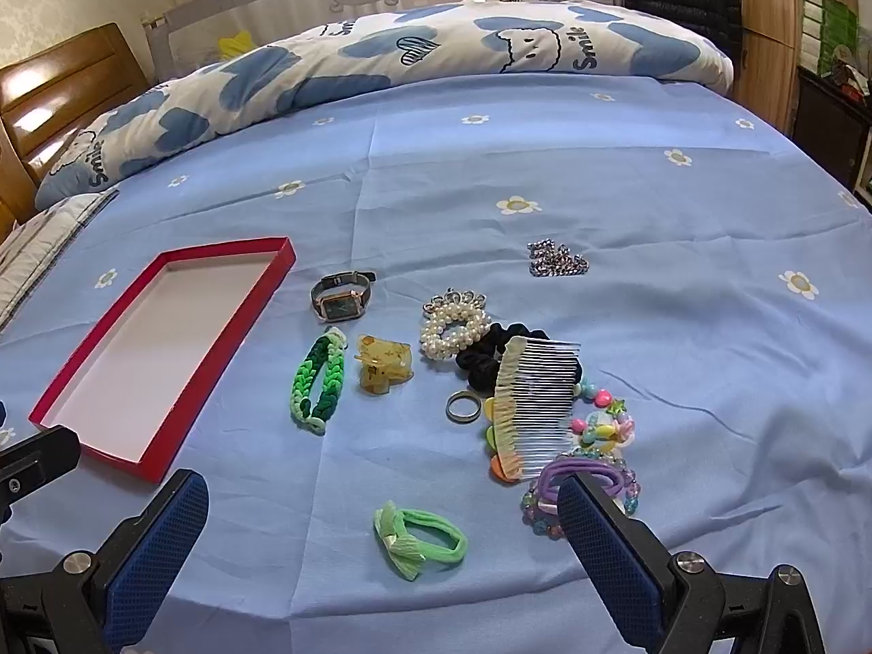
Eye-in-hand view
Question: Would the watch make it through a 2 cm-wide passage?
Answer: No.

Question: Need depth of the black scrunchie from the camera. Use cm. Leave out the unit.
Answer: 28.3

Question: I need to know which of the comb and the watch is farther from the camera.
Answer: watch

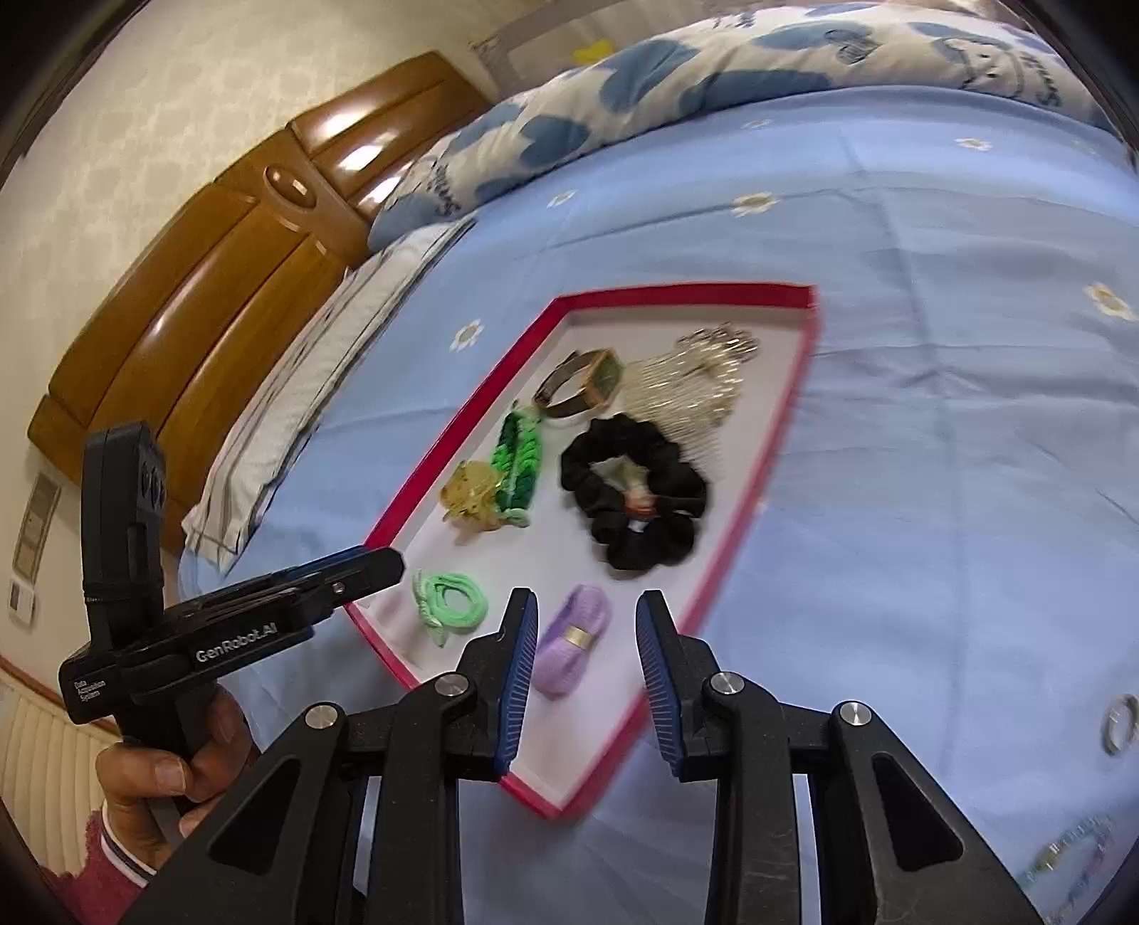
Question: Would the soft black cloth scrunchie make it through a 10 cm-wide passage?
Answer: Yes.

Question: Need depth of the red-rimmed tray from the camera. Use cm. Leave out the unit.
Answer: 16.2

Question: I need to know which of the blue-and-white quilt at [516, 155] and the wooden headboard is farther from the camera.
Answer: wooden headboard

